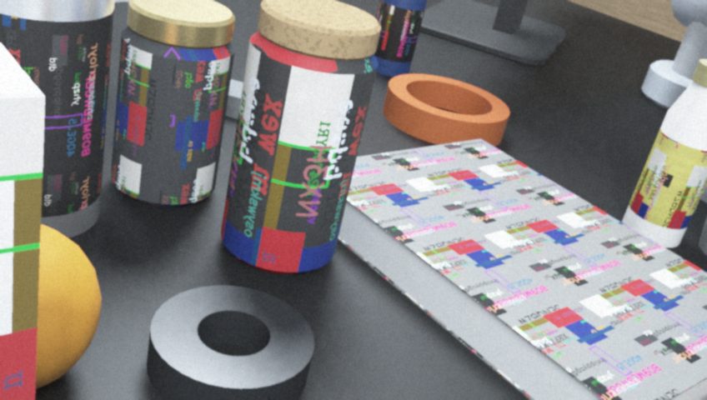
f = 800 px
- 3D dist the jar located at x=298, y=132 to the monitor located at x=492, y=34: 64.3 centimeters.
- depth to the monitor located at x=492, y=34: 97.4 centimeters.
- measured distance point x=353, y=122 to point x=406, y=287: 10.0 centimeters.
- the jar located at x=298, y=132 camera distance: 38.6 centimeters.
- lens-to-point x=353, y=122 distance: 39.6 centimeters.
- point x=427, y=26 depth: 94.5 centimeters.
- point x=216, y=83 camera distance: 43.9 centimeters.
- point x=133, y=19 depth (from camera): 42.2 centimeters.
